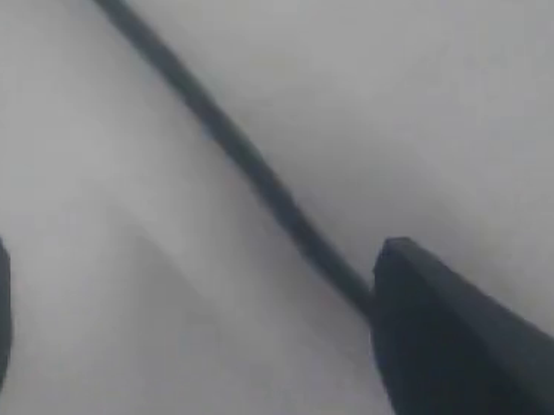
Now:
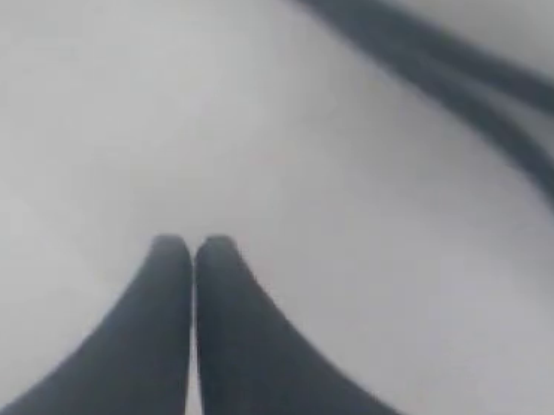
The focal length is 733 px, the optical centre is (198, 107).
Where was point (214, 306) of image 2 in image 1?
on the gripper
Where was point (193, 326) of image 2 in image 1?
on the gripper
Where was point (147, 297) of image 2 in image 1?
on the gripper
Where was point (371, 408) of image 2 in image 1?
on the gripper
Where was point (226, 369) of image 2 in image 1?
on the gripper
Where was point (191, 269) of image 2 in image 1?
on the gripper
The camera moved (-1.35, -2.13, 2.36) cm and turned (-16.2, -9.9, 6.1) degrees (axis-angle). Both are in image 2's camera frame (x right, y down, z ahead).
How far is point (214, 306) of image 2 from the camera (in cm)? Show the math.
Same point in image 1: it moves with the camera, so can't triangulate
Depth ≈ 9.1 cm
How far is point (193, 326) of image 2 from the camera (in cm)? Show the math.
Same point in image 1: it moves with the camera, so can't triangulate
Depth ≈ 9.5 cm
